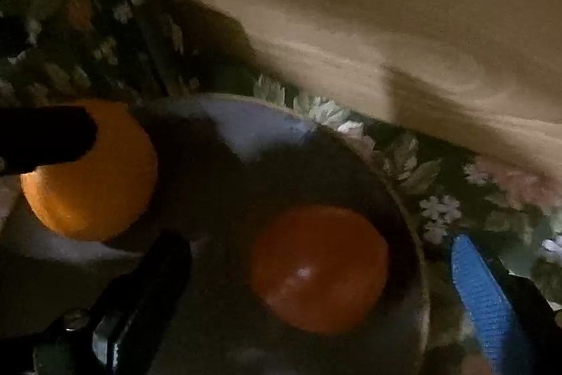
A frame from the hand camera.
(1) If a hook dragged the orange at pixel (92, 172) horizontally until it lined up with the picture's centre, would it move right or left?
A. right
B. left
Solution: A.
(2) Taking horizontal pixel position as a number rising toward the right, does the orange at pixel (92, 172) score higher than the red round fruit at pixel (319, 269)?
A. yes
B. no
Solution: B.
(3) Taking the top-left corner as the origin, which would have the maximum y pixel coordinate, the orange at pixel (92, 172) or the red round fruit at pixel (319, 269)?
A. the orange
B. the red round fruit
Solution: B.
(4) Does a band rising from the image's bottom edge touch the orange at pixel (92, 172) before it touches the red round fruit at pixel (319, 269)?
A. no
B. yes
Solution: A.
